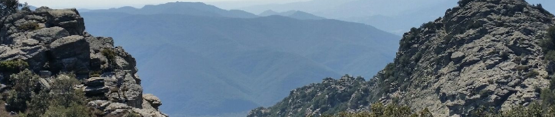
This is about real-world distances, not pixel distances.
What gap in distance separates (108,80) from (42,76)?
5421 mm

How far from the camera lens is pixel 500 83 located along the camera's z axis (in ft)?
235

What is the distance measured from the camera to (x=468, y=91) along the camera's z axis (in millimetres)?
73768

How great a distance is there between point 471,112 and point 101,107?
189ft

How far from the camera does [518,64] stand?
252ft

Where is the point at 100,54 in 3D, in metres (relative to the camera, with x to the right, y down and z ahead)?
(-18.43, -0.37, 45.99)

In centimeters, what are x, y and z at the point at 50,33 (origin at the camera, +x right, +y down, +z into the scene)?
(-2343, -262, 4577)

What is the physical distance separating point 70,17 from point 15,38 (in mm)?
7599

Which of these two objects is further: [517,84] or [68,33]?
[517,84]

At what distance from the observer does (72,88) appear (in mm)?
35490

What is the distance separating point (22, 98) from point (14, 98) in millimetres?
516

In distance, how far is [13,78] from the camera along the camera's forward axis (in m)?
36.1

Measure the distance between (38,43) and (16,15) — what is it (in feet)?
34.2

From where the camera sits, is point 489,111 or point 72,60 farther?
point 489,111

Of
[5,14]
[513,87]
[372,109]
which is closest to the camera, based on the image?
[372,109]

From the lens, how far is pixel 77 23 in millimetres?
51051

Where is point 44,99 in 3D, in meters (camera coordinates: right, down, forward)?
(-17.36, 3.11, 33.06)

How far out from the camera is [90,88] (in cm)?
3887

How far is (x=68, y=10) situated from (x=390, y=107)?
4085 centimetres

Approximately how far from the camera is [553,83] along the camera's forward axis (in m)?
65.3

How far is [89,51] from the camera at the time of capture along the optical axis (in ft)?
146

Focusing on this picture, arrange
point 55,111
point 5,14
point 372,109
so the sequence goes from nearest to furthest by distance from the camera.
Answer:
point 55,111 < point 372,109 < point 5,14

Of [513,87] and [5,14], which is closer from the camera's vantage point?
[5,14]
